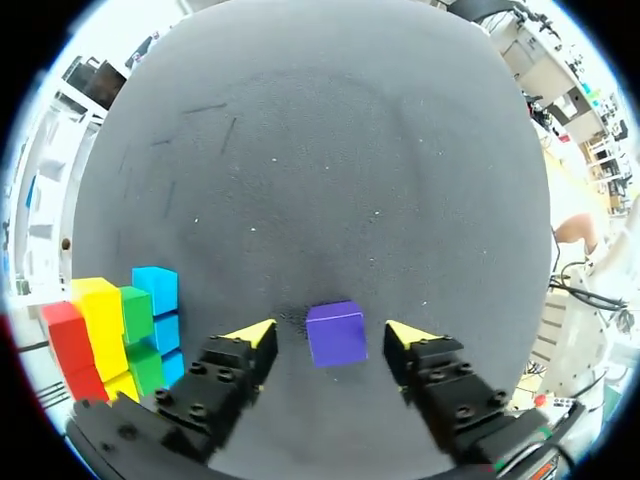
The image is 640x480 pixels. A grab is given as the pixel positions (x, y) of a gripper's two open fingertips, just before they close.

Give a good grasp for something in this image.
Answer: [[295, 332], [377, 320]]

